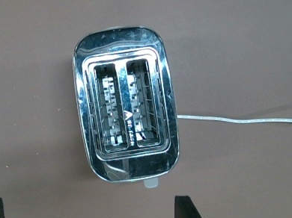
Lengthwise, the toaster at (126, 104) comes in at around 24.6 centimeters.
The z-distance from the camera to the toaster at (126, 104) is 46.0 centimeters.
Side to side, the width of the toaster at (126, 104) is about 15.5 centimeters.
